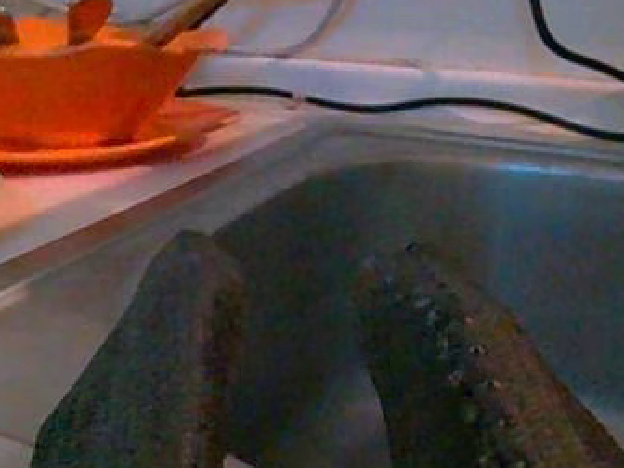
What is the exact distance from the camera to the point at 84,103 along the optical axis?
369 millimetres

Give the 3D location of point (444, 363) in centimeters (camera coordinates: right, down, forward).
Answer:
(1.3, 1.3, 7.6)

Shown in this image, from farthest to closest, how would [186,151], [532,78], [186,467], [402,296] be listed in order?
[532,78] → [186,151] → [402,296] → [186,467]

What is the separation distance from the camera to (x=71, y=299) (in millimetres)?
220

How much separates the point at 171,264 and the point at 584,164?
1.307 ft

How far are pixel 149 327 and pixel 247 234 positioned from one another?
0.26 meters

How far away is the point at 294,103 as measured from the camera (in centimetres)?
55.7

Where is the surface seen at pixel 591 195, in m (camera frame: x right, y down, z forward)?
(0.160, -0.022, 0.442)

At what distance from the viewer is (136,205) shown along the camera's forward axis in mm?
315

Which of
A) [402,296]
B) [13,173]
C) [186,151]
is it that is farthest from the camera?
[186,151]

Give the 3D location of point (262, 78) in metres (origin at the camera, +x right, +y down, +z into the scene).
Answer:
(-0.040, -0.121, 0.579)

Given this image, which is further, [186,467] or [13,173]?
[13,173]

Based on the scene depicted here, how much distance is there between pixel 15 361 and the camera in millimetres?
181

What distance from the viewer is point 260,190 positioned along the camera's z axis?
14.36 inches

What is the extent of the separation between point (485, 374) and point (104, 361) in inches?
1.44

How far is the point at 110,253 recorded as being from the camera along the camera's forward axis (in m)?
0.26

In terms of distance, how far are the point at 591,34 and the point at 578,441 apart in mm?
487

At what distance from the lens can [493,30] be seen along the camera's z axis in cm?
52.1

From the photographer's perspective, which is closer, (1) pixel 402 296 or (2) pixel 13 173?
(1) pixel 402 296

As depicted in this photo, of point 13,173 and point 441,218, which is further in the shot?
point 441,218

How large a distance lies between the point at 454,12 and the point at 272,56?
143 millimetres

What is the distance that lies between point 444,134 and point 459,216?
0.189 feet

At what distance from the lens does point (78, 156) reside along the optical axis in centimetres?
36.4
